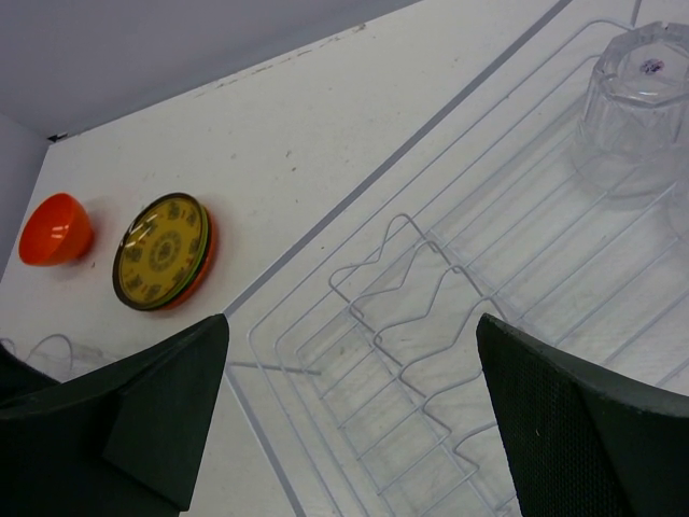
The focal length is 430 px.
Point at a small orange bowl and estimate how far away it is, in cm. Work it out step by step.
Location: (56, 237)
Edge pixels: (27, 263), (82, 208)
Size in pixels = sqrt((82 - 27)^2 + (263 - 208)^2) = 78 px
Real size: about 11.1 cm
Distance from the camera = focal length * real size / size in pixels = 430 * 11.1 / 78 = 61.2 cm
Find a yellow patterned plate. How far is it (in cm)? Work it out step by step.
Location: (162, 248)
Edge pixels: (127, 305), (194, 198)
Size in pixels = sqrt((194 - 127)^2 + (305 - 198)^2) = 126 px
Real size: about 15.0 cm
Distance from the camera = focal length * real size / size in pixels = 430 * 15.0 / 126 = 51.2 cm
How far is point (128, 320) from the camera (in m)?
0.532
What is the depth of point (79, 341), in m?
0.558
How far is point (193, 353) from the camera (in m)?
0.118
